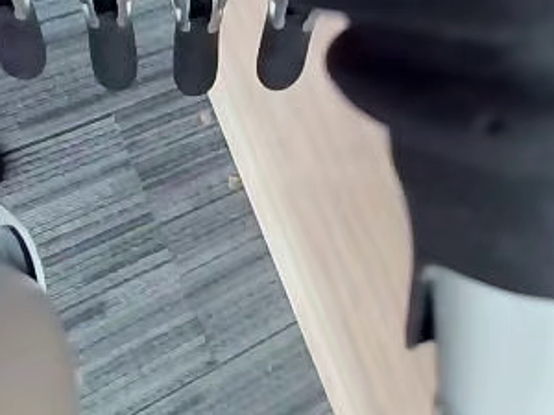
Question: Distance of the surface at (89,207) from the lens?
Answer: Estimated at 23.4 in.

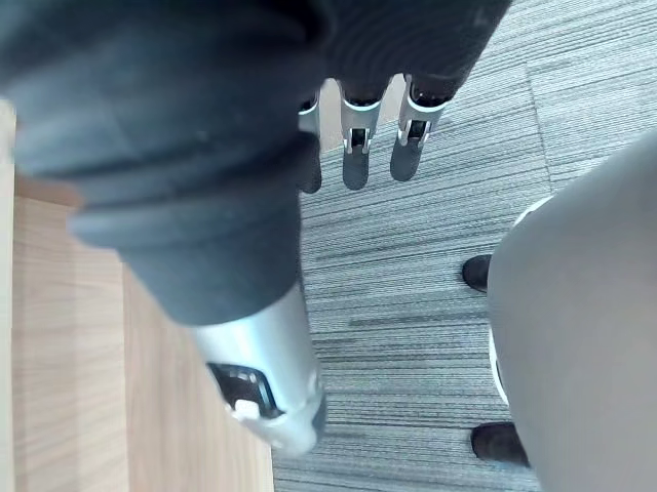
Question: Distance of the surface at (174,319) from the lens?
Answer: Estimated at 2.6 in.

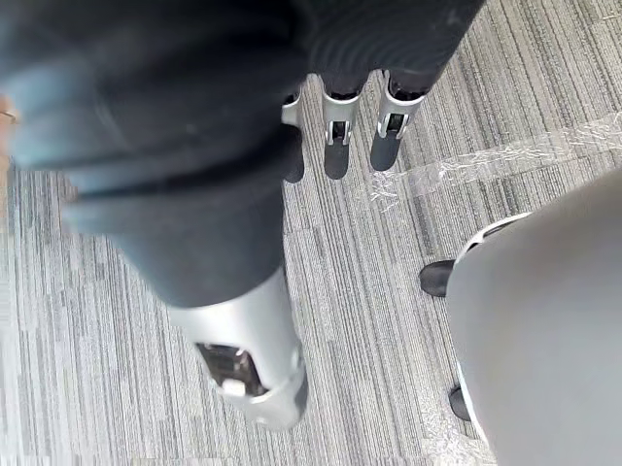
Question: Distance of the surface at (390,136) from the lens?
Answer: Estimated at 6.3 in.

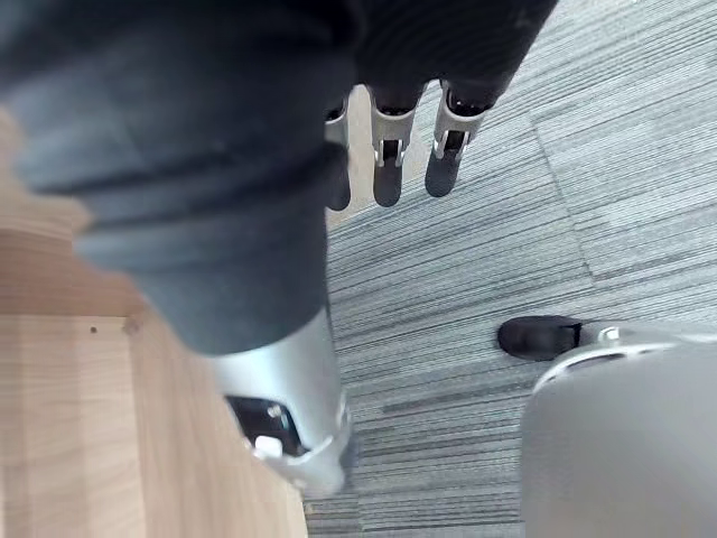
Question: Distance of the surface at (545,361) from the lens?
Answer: Estimated at 20.8 in.

